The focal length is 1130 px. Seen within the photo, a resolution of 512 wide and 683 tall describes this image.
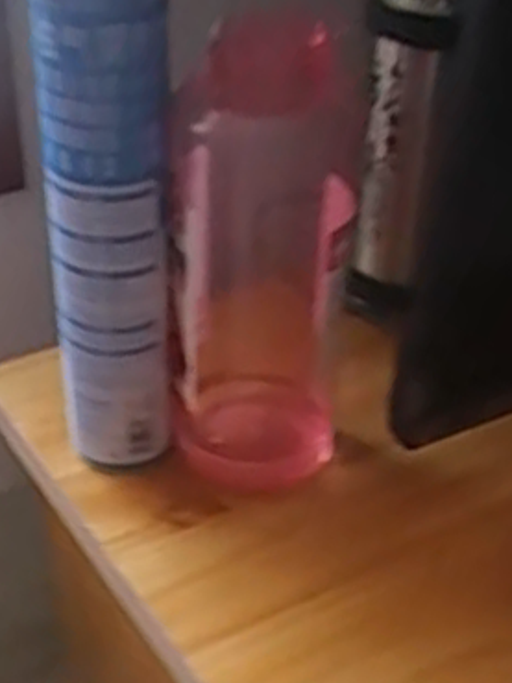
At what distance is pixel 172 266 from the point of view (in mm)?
608

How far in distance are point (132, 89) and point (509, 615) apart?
34.1 cm

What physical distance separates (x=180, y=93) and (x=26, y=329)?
406mm

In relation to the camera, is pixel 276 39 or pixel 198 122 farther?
pixel 276 39

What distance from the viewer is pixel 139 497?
67.0 cm

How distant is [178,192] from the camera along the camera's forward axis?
583 mm

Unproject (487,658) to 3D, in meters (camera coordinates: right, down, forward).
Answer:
(0.122, 0.167, 0.582)

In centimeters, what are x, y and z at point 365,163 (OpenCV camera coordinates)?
(7.1, -11.5, 76.5)

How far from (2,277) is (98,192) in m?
0.349

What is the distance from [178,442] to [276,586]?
0.105m

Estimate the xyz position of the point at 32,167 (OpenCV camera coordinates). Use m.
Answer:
(-0.174, -0.134, 0.900)

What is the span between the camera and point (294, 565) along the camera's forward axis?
0.644 m

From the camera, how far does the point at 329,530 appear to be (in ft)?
2.191

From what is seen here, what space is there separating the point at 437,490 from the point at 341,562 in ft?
0.282

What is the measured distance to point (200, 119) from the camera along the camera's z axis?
54.7cm

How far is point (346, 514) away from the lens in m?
0.676

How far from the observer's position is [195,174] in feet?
1.911

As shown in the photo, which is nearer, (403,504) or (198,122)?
(198,122)

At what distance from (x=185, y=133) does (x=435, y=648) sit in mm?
293

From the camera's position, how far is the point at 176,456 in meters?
0.667
